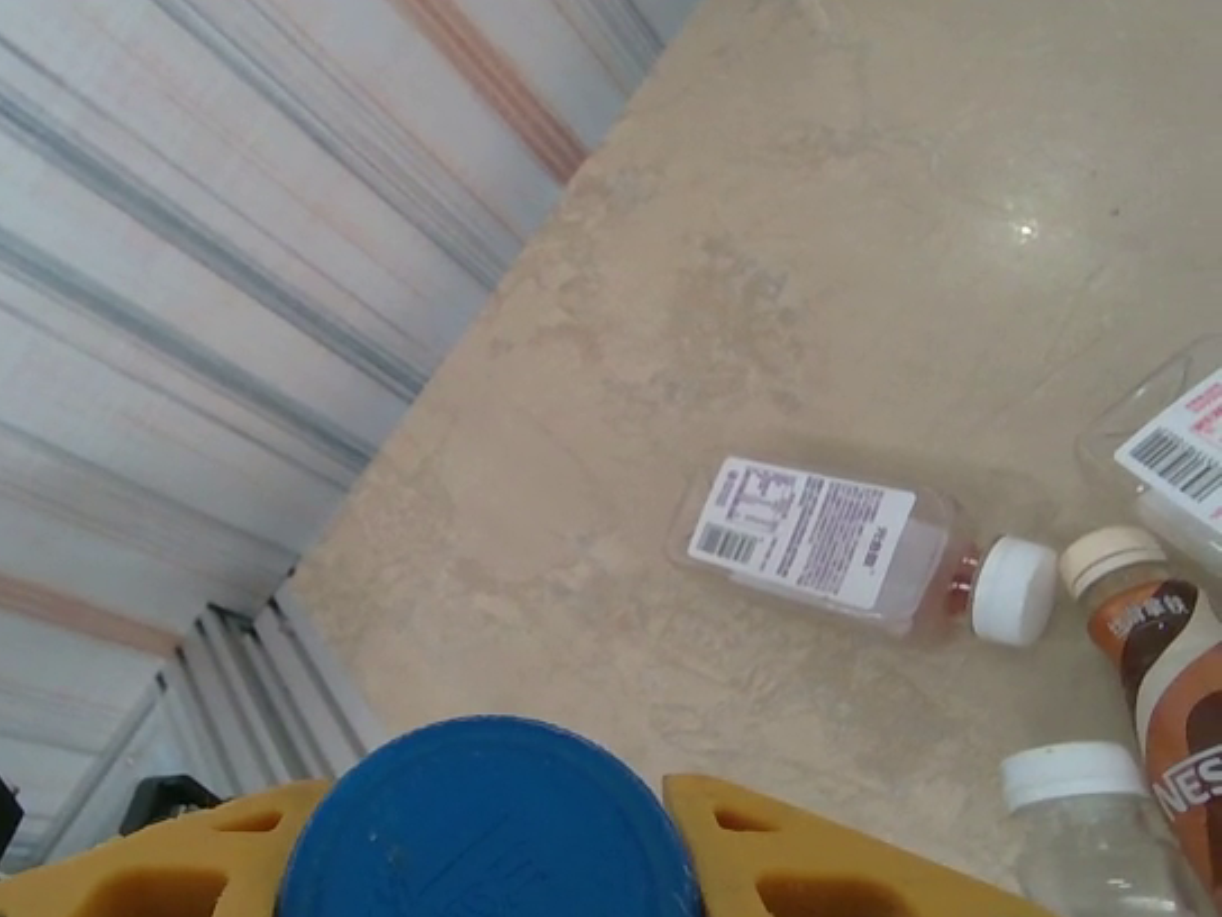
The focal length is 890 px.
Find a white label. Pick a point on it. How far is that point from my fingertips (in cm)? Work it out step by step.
Where the fingertips would meet: at (504, 819), depth ≈ 9.4 cm
White label: at (814, 533), depth ≈ 38.2 cm
Forward = object depth - fingertip depth = 38.2 - 9.4 = 28.8 cm
Right of the fingertips ≈ 13.6 cm
Down from the fingertips ≈ -1.9 cm
Straight-line distance = √(forward² + right² + down²) = √(28.8² + 13.6² + (-1.9)²) = 31.9 cm
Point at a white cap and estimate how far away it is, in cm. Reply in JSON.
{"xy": [1070, 769], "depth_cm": 28.2}
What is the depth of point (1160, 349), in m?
0.36
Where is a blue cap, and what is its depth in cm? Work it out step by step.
Position in the image: (490, 888)
Edges: (284, 881), (695, 881)
Span in pixels = 695 - 284 = 411 px
True span ≈ 3.2 cm
Distance = focal length · true span / span in pixels = 890 · 3.2 / 411 = 6.9 cm
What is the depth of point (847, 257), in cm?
47.3
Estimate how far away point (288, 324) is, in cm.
67.0
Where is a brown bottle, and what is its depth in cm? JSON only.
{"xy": [1155, 623], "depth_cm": 29.2}
